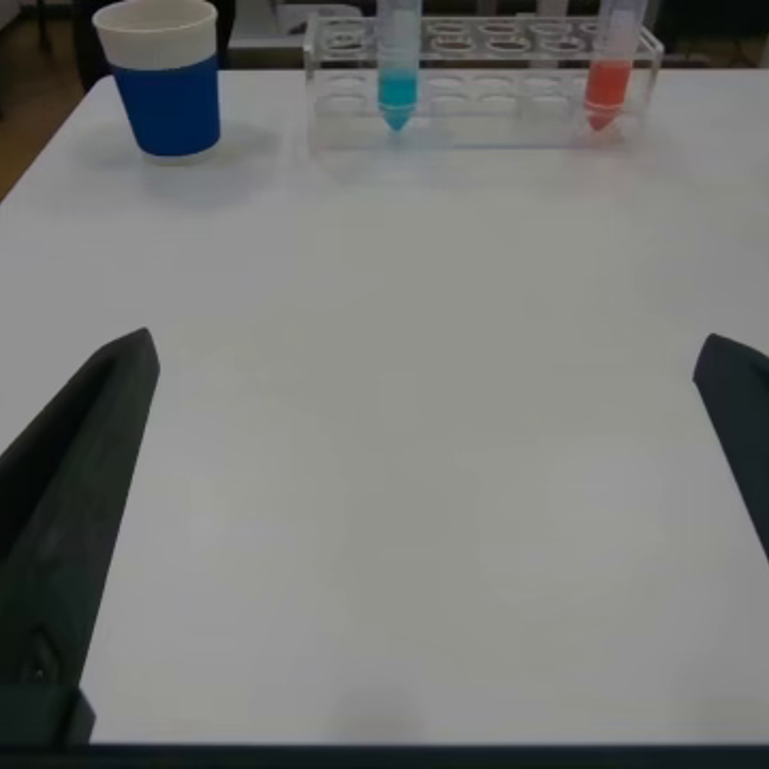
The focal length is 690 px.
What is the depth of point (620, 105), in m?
0.485
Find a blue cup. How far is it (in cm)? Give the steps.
Position in the image: (159, 39)
Edge pixels: (115, 83), (216, 80)
Apparent size = √((216 − 115)² + (83 − 80)²) = 101 px
Physical size ≈ 6.4 cm
Distance = focal length × physical size / apparent size = 690 × 6.4 / 101 = 43.7 cm
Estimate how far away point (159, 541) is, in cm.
26.5
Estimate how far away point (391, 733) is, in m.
0.215
